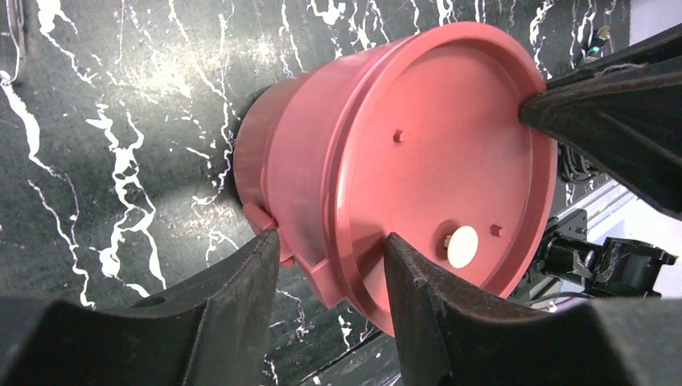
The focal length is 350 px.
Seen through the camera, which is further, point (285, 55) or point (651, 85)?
point (285, 55)

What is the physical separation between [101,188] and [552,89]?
0.896 ft

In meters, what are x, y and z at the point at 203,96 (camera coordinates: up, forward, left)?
(0.072, 0.252, 0.095)

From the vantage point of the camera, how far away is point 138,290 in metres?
0.252

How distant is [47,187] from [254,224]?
0.140 metres

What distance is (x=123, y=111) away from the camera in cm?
22.9

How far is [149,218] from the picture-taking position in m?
0.248

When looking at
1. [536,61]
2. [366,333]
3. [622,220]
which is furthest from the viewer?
[622,220]

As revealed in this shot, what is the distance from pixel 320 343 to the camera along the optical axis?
343 mm

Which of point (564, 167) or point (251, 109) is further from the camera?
point (564, 167)

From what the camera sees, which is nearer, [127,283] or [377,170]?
[377,170]

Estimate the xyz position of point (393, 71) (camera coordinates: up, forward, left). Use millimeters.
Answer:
(44, 124, -21)

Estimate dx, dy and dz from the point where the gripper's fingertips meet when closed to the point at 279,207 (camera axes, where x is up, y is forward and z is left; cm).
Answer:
(1.2, 1.6, 2.4)

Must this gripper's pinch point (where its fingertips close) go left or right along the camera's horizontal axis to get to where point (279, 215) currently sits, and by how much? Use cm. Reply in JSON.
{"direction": "left", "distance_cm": 2.4}

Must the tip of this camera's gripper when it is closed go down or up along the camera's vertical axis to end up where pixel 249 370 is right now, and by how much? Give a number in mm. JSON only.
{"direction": "down", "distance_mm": 31}

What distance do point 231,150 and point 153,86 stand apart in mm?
68

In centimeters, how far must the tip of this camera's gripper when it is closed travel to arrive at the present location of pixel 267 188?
4.8

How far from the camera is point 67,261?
22.8 cm

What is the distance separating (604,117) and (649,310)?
0.493 feet

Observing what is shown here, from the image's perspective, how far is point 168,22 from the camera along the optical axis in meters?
0.233

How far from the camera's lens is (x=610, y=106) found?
14.4cm

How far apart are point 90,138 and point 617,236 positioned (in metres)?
0.817

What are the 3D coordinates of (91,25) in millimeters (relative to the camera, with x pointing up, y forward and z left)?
(106, 213, 151)

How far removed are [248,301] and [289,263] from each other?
98 mm

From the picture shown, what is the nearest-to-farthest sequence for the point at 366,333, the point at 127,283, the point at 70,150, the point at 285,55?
1. the point at 70,150
2. the point at 127,283
3. the point at 285,55
4. the point at 366,333

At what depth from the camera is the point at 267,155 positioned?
177mm

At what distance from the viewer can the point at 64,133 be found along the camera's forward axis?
215mm
